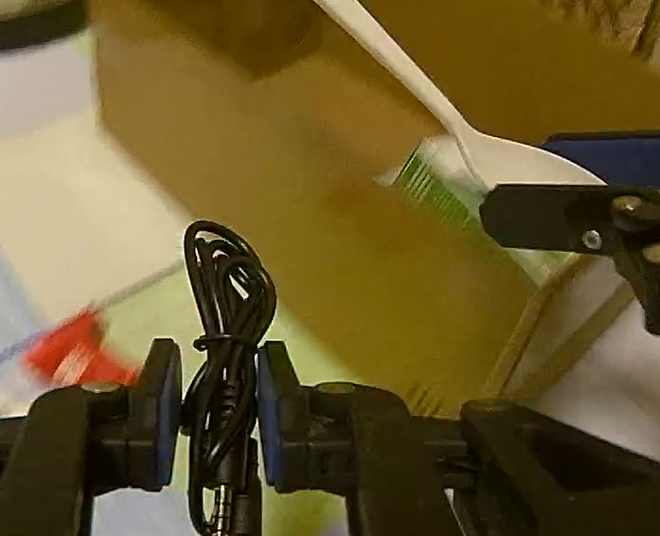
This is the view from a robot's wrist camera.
For this image, determine the depth of pixel (282,59).
(A) 0.342 m (B) 0.904 m (C) 0.557 m (D) 0.211 m
(C)
How far does pixel (528,277) sit from pixel (598,418)?
(A) 0.313 m (B) 0.166 m (C) 1.107 m (D) 0.588 m
(B)
Pixel (20,75) — depth?
(A) 0.746 m (B) 0.519 m
(B)
